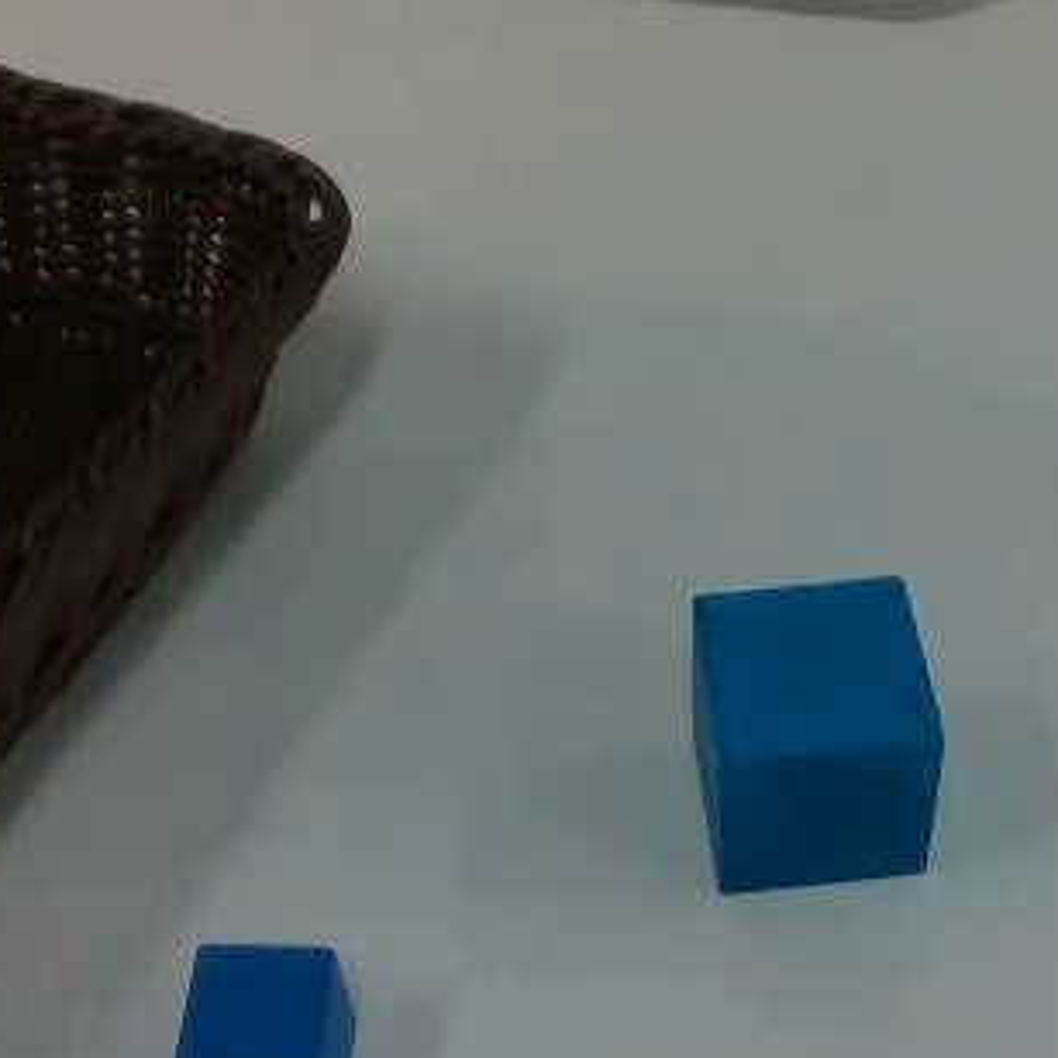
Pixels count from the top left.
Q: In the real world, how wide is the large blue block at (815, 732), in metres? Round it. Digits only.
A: 0.05
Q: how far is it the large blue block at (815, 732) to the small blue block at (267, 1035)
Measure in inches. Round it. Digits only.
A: 5
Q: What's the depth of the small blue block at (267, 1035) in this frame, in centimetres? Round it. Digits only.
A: 42
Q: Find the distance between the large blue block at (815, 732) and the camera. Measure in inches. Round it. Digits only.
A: 18
